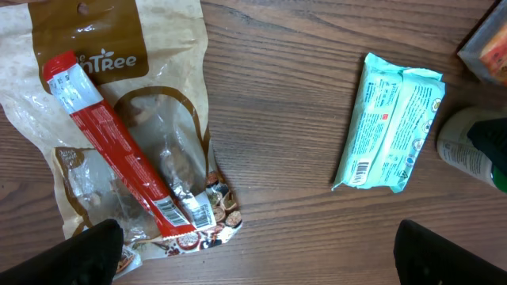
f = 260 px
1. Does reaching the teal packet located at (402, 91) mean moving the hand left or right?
Right.
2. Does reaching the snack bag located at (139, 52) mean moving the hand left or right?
Left.
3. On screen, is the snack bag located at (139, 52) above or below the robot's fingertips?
Above.
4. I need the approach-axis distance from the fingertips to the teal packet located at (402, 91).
14 centimetres.
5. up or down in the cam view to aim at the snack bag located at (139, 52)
Up.
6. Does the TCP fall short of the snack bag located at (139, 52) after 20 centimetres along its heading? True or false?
False.
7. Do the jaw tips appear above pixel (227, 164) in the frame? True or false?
False.
